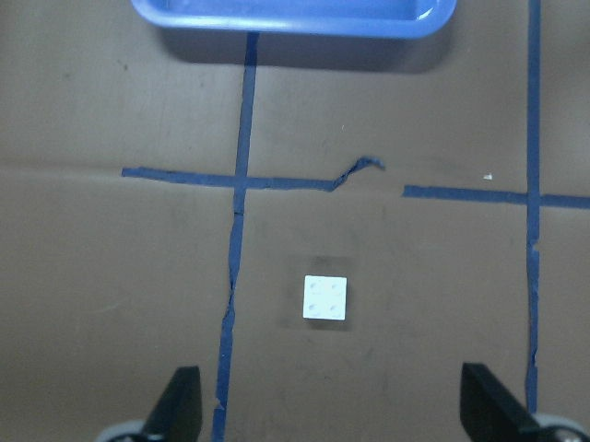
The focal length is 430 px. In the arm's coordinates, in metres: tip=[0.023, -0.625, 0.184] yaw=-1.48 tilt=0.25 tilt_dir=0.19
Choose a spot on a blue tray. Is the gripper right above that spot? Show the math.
Blue tray: at (382, 18)
Going straight down, the gripper lands at: (319, 329)
Gap right in the picture ≈ 0.061 m
Gap up in the picture ≈ 0.262 m
Picture right, in the arm's axes = (cos(yaw), sin(yaw)) = (cos(-1.48), sin(-1.48)) = (0.091, -0.996)
Picture up, in the arm's axes = (-sin(yaw), cos(yaw)) = (0.996, 0.091)
Move = gap right · picture right + gap up · picture up = 0.061 · (0.091, -0.996) + 0.262 · (0.996, 0.091) = (0.267, -0.037) m
Goal = tip + move = (0.023, -0.625) + (0.267, -0.037) = (0.290, -0.662) m
Distance to move = √(0.267² + (-0.037)²) = 0.270 m
Lined up (within 0.02 m)? 0.270 ≥ 0.02, so no
